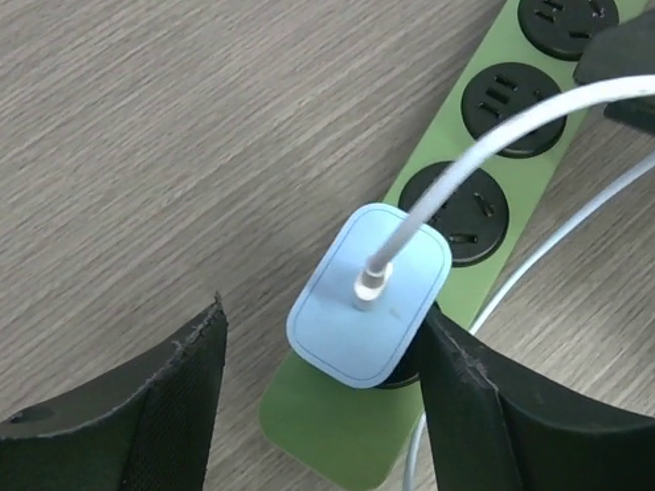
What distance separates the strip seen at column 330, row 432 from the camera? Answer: roughly 15.4 cm
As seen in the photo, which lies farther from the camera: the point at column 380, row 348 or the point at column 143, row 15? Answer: the point at column 143, row 15
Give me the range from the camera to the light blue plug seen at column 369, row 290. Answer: roughly 11.5 cm
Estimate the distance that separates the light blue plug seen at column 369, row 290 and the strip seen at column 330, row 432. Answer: roughly 6.1 cm
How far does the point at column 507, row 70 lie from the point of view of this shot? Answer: roughly 18.2 cm
